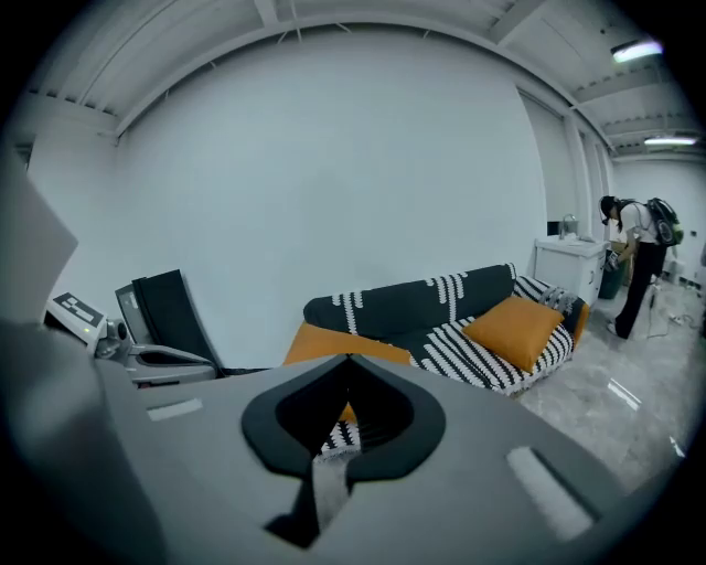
(1) dist the spot at pixel (249, 340) to the sofa @ (430, 309)? Tell me briefly.
Solution: About 1324 mm apart.
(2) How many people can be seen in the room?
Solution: There is one person in the room.
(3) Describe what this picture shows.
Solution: A wide fisheye view over a grey gripper shows a white-walled room with a dark sofa with black-and-white patterned covering and orange cushions, and a person wearing a backpack bending forward on the right.
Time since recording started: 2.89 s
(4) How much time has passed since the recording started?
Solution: 2.89 s
(5) which one closer to camera, the spot at pixel (249, 340) or the spot at pixel (230, 235)? Tell me briefly.
Solution: The spot at pixel (230, 235).
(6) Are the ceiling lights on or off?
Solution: On
